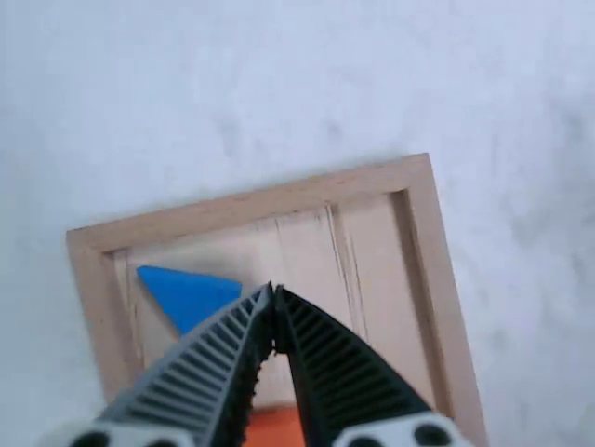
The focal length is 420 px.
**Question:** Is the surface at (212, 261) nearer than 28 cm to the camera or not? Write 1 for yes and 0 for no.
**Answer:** 1

